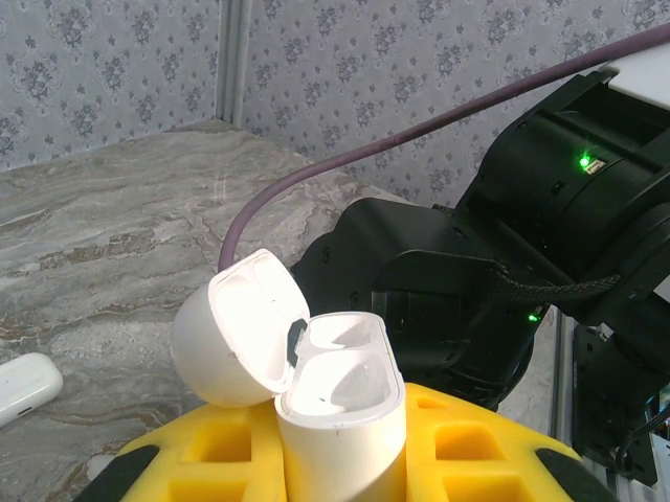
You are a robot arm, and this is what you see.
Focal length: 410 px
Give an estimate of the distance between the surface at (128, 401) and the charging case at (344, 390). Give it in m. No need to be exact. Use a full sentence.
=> The charging case at (344, 390) lies at a distance from the surface at (128, 401) of about 0.31 m.
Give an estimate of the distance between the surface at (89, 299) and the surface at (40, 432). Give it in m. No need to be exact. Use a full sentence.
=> The surface at (40, 432) lies at a distance from the surface at (89, 299) of about 0.14 m.
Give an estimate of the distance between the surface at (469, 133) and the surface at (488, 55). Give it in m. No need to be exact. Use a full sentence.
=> The surface at (488, 55) lies at a distance from the surface at (469, 133) of about 0.12 m.
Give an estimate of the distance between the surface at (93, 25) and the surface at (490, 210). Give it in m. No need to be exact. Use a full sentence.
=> The surface at (490, 210) lies at a distance from the surface at (93, 25) of about 0.64 m.
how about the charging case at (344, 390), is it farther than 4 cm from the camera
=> yep
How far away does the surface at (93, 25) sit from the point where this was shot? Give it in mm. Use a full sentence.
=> The camera is separated from the surface at (93, 25) by 576 mm.
